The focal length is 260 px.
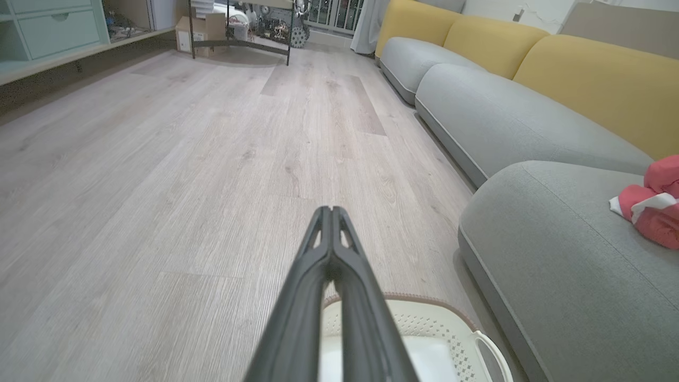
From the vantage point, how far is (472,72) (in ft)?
4.710

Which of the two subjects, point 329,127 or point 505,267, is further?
point 329,127

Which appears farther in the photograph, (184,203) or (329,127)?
(329,127)

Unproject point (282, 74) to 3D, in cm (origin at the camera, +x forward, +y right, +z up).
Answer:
(196.6, -41.8, 82.2)

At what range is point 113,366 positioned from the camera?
1.378ft

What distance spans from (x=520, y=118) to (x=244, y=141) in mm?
1060

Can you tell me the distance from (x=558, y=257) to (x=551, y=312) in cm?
9.6

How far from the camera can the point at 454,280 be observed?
70.7 centimetres

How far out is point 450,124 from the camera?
128.5 centimetres

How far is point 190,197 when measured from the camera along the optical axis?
0.768 metres

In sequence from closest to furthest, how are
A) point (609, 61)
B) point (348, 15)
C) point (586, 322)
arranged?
point (586, 322), point (609, 61), point (348, 15)

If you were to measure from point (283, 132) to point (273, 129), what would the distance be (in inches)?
2.14

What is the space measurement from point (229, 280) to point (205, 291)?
0.171 feet

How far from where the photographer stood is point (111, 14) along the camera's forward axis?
1466mm

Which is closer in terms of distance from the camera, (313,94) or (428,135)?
(428,135)

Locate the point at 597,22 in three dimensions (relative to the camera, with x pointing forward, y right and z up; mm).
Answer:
(1446, 1553, 954)

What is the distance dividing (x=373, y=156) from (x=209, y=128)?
0.733m

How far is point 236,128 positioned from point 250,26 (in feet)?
8.003

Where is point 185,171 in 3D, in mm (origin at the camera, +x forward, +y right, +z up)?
(860, -505, 35)

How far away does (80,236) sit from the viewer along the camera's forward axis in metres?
0.601

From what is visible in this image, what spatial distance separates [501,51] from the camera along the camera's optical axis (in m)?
1.784

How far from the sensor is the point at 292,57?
8.054 feet

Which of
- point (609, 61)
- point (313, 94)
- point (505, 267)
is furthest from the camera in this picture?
point (313, 94)
